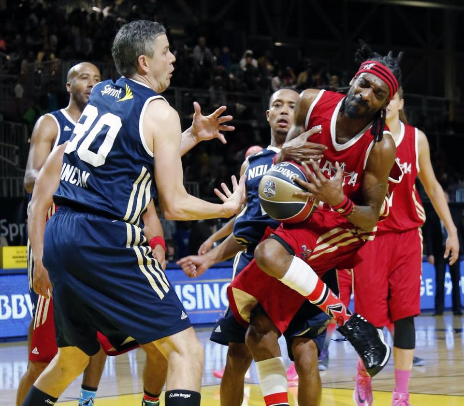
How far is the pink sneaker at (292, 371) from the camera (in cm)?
678.5
